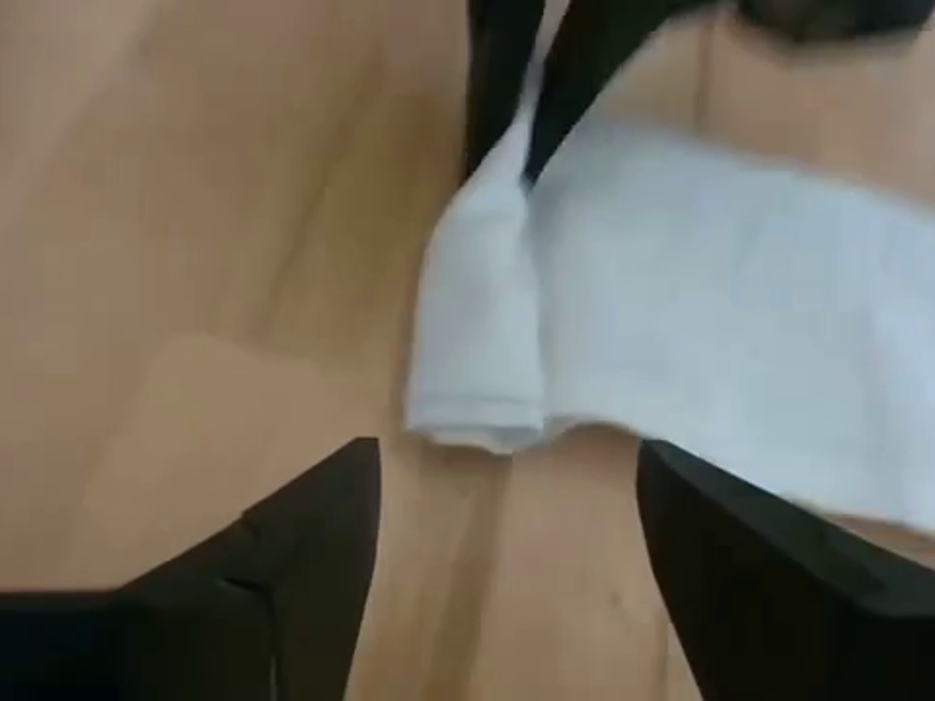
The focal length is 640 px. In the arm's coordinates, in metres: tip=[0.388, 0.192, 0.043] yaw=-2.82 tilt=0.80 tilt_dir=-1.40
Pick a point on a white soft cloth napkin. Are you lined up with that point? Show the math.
White soft cloth napkin: pixel (711, 300)
Where the gripper would land if lowered vertically: (463, 512)
Gap right in the picture ≈ 0.077 m
Gap up in the picture ≈ 0.065 m
Picture right, in the arm's axes = (cos(yaw), sin(yaw)) = (cos(-2.82), sin(-2.82)) = (-0.949, -0.316)
Picture up, in the arm's axes = (-sin(yaw), cos(yaw)) = (0.316, -0.949)
Move = gap right × picture right + gap up × picture up = 0.077 × (-0.949, -0.316) + 0.065 × (0.316, -0.949) = (-0.053, -0.086) m
New position = tip + move = (0.388, 0.192) + (-0.053, -0.086) = (0.335, 0.106) m
Distance to move = √((-0.053)² + (-0.086)²) = 0.101 m
Lined up (within 0.02 m)? 0.101 ≥ 0.02, so no
